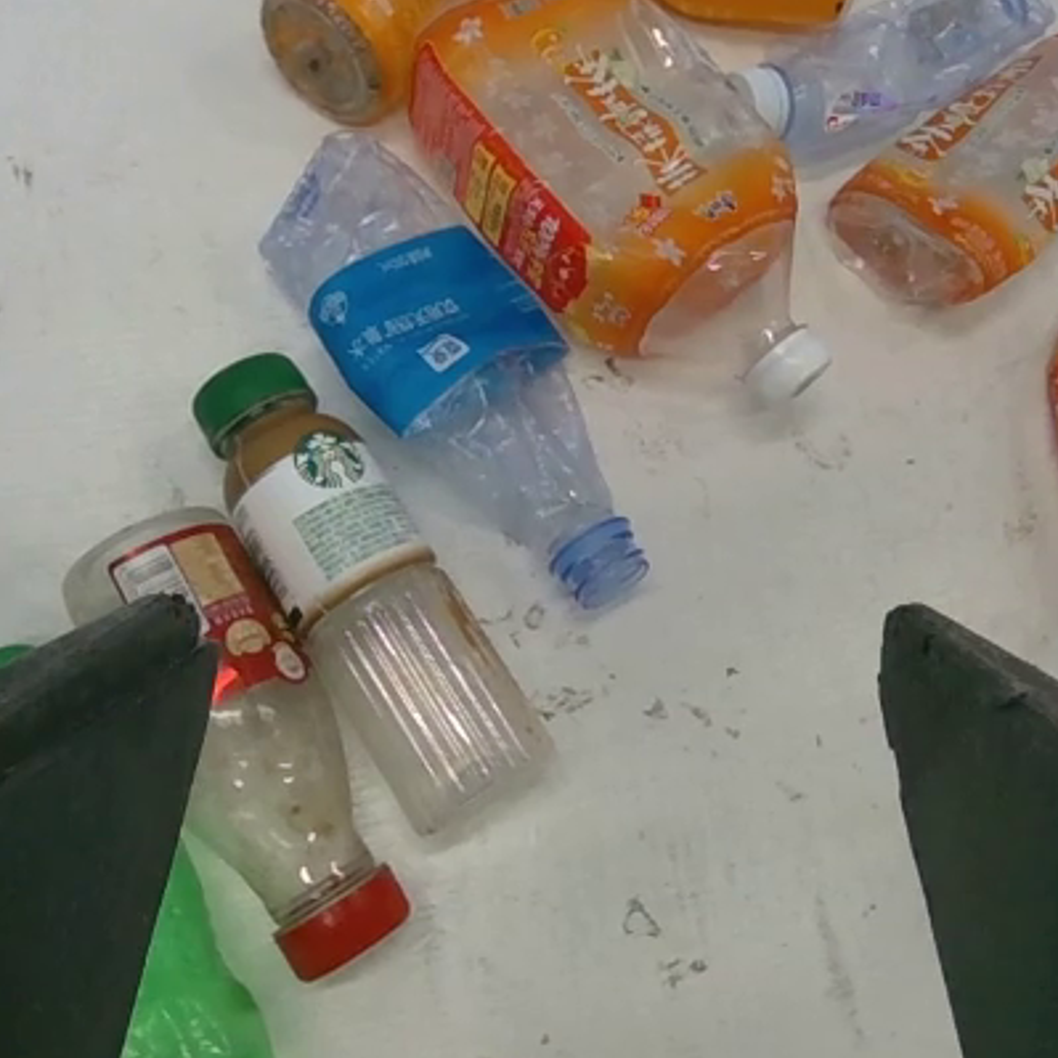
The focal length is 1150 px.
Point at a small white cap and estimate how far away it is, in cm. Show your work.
Pixel: (796, 359)
Edge pixels: (756, 401), (818, 339)
Apparent size = √((818 − 756)² + (401 − 339)²) = 88 px
True size ≈ 3.2 cm
Distance from the camera = focal length × true size / apparent size = 1150 × 3.2 / 88 = 41.8 cm
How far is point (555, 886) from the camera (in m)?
0.39
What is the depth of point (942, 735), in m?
0.12
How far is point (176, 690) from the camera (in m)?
0.14
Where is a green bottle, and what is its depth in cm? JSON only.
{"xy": [189, 1019], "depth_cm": 30.8}
